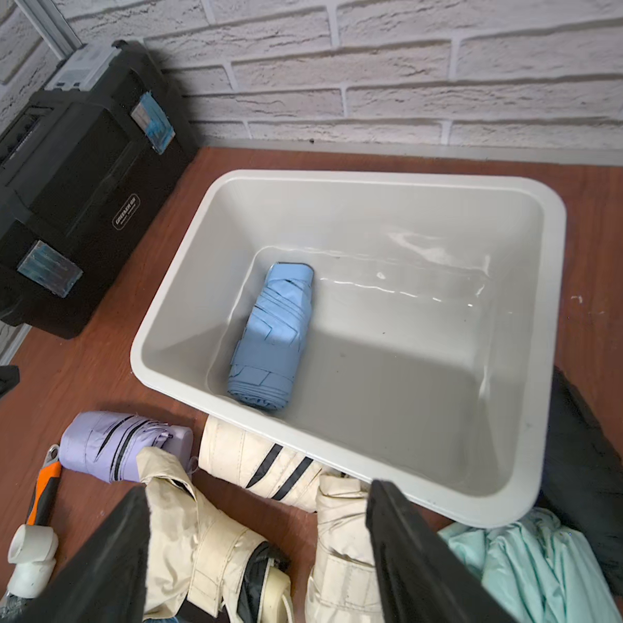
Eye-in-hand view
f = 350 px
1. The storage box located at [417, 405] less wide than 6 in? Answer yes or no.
no
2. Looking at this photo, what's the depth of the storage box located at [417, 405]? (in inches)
13.2 in
